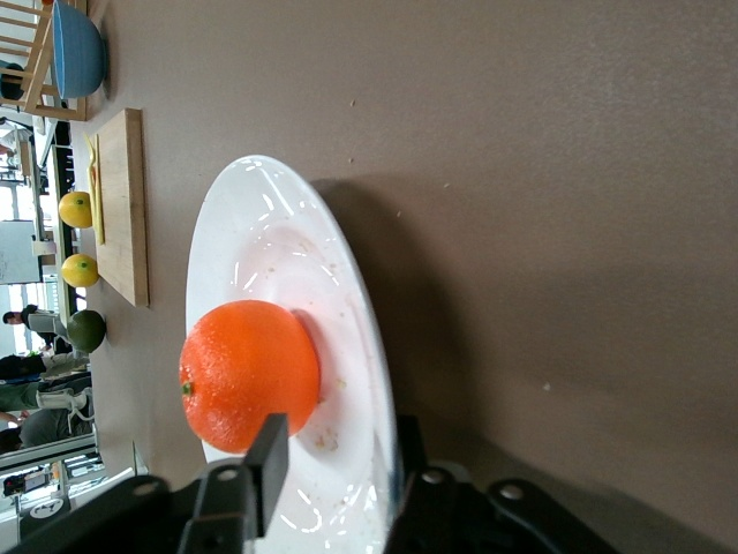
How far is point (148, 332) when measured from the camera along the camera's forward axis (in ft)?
1.876

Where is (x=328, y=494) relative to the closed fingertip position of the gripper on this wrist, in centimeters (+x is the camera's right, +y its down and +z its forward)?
(-1.0, 4.3, 4.9)

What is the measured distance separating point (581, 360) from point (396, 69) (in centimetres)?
12.9

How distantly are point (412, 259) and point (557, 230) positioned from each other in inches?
2.44

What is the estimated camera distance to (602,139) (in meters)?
0.118

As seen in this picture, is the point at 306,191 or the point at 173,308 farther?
the point at 173,308

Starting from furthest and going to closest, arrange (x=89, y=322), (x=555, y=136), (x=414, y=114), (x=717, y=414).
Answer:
(x=89, y=322) > (x=414, y=114) > (x=555, y=136) > (x=717, y=414)

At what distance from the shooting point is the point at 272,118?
263 mm

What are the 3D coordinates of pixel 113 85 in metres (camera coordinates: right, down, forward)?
(-0.374, -0.279, 0.640)

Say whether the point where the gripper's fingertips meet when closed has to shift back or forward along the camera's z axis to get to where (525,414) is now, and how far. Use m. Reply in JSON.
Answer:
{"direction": "back", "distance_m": 0.020}

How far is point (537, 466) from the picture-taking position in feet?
0.462

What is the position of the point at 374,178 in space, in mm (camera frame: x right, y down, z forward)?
(1, -43, 193)

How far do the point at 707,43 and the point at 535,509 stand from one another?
11.2 centimetres

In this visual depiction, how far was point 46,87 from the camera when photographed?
0.834m

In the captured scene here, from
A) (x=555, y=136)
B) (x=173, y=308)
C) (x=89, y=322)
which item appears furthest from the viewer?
(x=89, y=322)

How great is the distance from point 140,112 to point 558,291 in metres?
0.550

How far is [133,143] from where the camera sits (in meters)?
0.526

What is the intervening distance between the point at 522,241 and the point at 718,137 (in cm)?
5.5

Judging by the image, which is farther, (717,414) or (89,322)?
(89,322)

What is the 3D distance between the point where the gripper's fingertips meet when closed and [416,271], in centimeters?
7.0

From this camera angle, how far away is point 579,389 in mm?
129

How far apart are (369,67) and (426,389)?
0.137 metres

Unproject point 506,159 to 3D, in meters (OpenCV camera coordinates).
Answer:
(0.043, -0.038, 0.142)

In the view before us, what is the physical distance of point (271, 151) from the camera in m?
0.267

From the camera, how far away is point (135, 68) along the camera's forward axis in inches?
20.87

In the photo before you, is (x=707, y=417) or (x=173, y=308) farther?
(x=173, y=308)

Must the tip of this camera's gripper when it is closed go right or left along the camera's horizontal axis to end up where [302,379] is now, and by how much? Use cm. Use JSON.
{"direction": "left", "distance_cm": 2.1}
